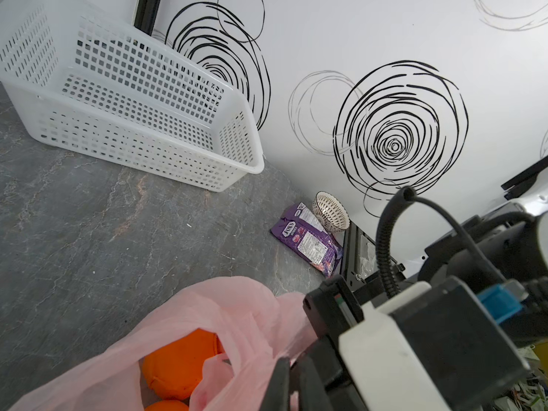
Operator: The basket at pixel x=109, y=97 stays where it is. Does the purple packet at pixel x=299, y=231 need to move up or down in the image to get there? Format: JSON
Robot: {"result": "up"}
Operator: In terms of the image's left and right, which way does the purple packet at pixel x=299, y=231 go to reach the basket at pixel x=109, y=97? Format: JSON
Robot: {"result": "left"}
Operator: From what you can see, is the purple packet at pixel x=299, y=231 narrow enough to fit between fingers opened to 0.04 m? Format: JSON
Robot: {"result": false}
